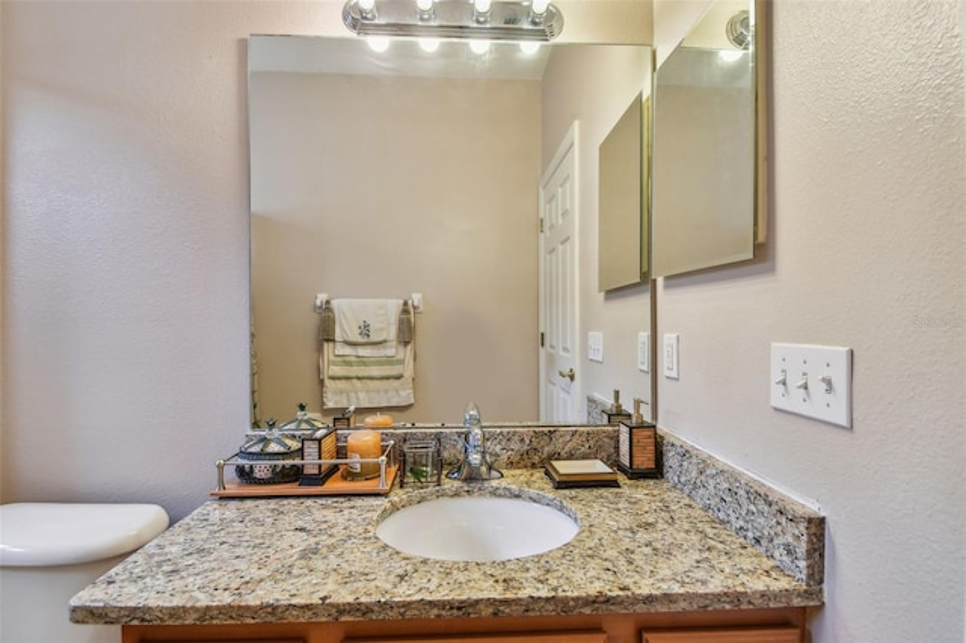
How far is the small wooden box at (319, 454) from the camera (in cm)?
109.5
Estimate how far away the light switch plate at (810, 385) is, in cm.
67.3
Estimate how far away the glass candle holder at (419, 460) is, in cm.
114.8
